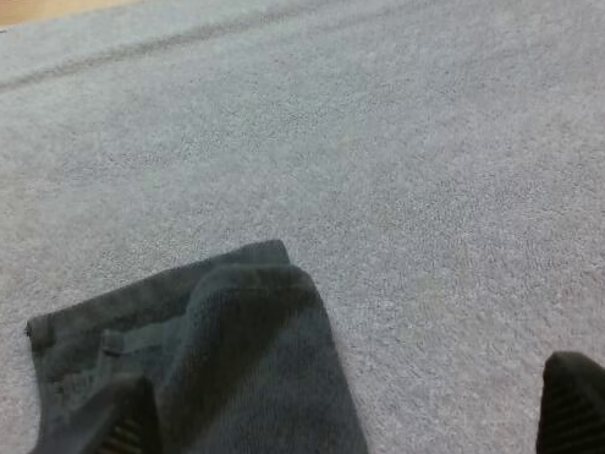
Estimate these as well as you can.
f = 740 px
What is the distance between the camera and pixel x=190, y=401? Tell me briefly.
=> Roughly 30.4 cm.
The folded towel at x=213, y=388: more than 51 cm from the lens or not?
=> no
distance pixel x=528, y=20 and the folded towel at x=213, y=388
Tell me briefly.
=> Roughly 31.9 cm in a straight line.
What's the distance between pixel x=190, y=401 and pixel x=315, y=431? Tell me briefly.
=> Roughly 5.2 cm in a straight line.
I need to know: is pixel x=460, y=399 over 69 cm from the camera?
=> no
Between pixel x=460, y=399 and pixel x=499, y=408, what's the distance? Tell me briefly.
=> approx 1.6 cm
